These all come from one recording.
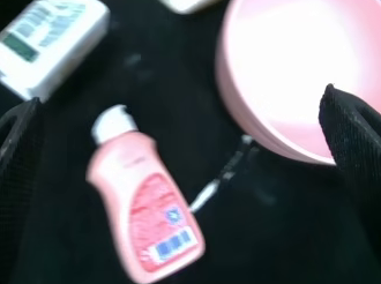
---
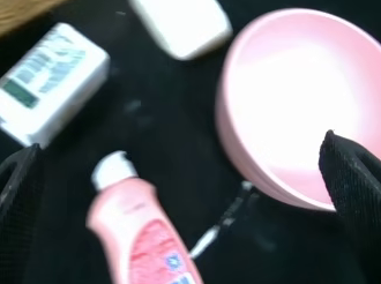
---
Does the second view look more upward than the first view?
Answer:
yes
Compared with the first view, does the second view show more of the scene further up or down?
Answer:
up
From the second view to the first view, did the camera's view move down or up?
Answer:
down
